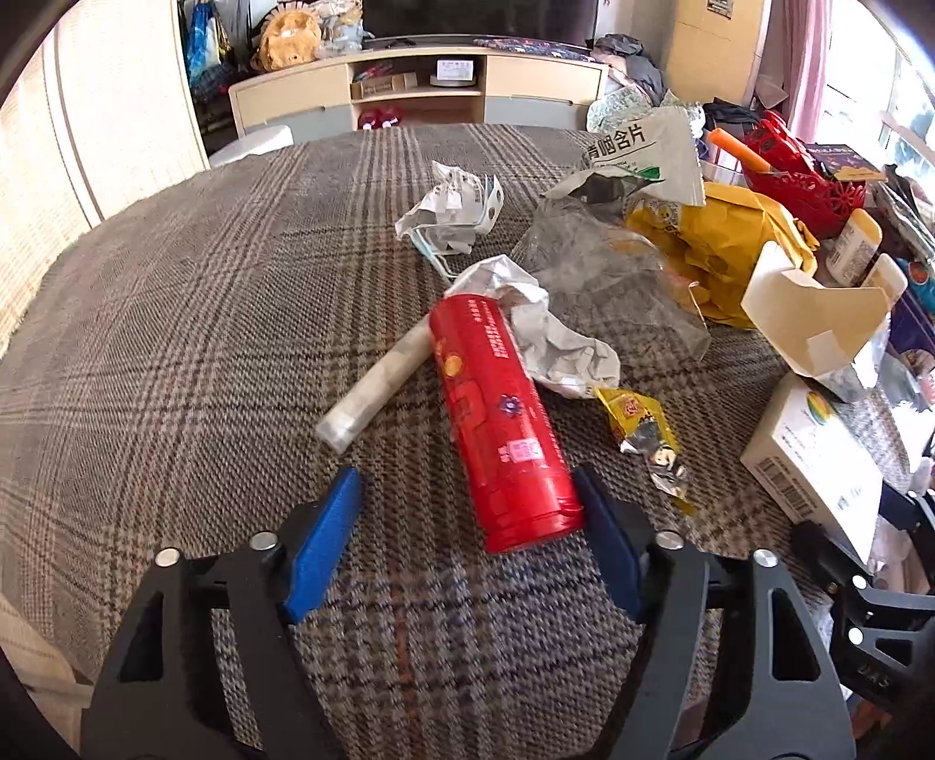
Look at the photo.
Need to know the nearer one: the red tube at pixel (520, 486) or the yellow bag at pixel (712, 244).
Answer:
the red tube
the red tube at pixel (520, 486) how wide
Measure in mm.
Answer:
28 mm
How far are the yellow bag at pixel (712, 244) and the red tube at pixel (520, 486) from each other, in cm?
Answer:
14.9 cm
